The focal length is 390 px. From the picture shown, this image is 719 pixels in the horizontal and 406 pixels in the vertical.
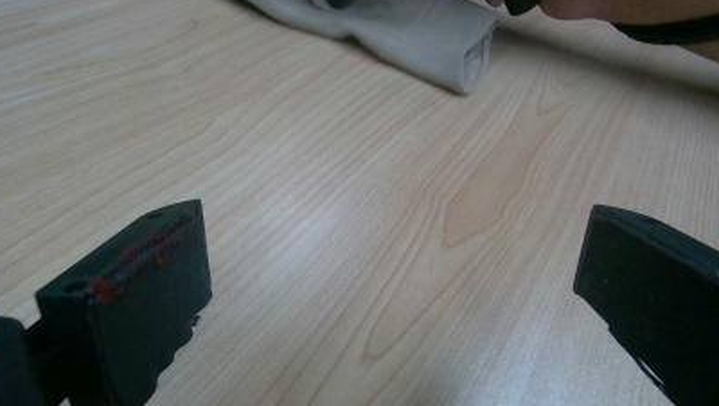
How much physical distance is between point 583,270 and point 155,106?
0.661ft

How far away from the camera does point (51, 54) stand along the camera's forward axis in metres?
0.217

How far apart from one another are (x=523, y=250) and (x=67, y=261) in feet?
0.575

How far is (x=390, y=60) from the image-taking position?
25.4 centimetres

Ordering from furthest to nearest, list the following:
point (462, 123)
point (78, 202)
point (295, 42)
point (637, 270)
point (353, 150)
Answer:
1. point (295, 42)
2. point (462, 123)
3. point (353, 150)
4. point (78, 202)
5. point (637, 270)

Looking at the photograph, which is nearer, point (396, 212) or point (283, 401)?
point (283, 401)

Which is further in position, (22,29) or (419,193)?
(22,29)

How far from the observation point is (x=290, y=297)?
137 mm

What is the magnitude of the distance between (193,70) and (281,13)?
0.087 meters

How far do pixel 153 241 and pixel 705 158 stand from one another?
28.6cm

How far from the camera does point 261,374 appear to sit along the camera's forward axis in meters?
0.119

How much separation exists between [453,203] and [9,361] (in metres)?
0.157

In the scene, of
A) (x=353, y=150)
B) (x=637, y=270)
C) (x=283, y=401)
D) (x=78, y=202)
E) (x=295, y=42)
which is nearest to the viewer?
(x=637, y=270)

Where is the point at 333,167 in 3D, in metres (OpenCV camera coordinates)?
(-0.012, -0.017, 0.184)

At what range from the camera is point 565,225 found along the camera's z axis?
6.97 inches

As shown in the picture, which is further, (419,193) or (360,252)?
(419,193)

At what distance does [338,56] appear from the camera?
0.253m

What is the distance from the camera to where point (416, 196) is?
17.8 cm

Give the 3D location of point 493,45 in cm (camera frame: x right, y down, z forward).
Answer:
(10.0, -11.8, 29.2)

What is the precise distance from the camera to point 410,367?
12.6 centimetres

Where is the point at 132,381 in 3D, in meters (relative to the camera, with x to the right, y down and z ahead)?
(-0.037, 0.029, 0.063)

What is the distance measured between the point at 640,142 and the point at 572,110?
4.2 cm

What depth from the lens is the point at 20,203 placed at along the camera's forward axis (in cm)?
14.9
